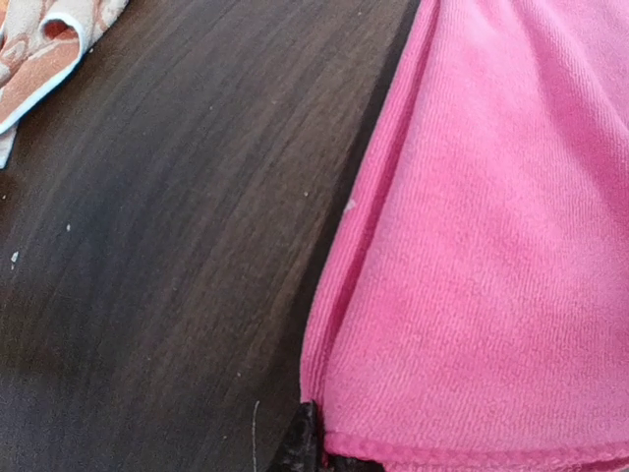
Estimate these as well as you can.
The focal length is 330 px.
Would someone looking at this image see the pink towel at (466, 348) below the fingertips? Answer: No.
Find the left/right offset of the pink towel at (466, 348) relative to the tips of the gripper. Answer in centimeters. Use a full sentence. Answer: Taken left-right from the claw, the pink towel at (466, 348) is located 4cm right.
